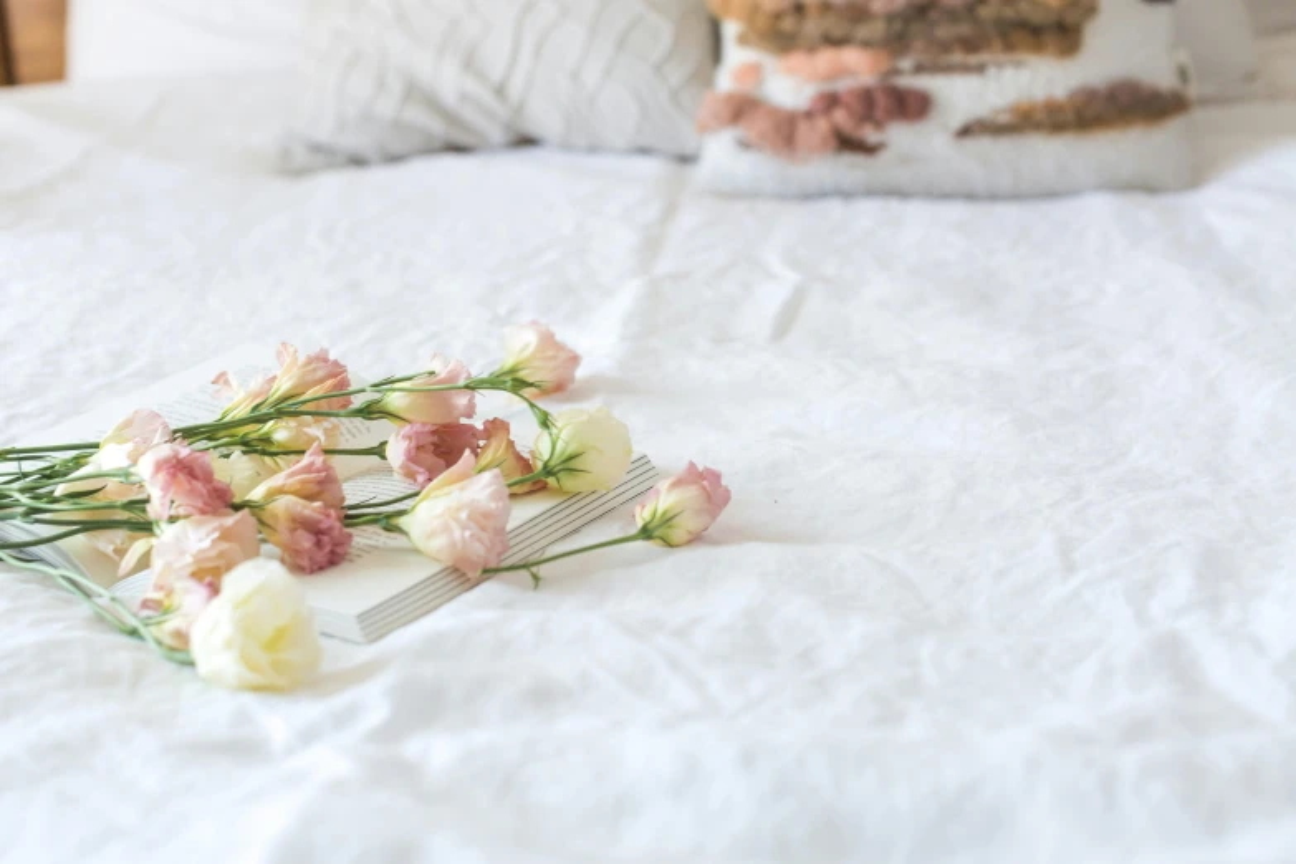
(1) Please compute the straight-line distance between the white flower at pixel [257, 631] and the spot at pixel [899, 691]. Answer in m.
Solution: 0.279
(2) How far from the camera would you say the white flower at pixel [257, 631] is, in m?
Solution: 0.913
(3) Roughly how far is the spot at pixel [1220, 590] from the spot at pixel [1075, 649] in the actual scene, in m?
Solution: 0.100
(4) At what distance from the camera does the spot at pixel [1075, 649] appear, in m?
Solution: 0.967
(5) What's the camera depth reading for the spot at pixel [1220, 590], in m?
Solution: 1.022
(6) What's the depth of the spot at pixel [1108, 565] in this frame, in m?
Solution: 1.044
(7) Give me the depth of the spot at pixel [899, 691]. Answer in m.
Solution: 0.928
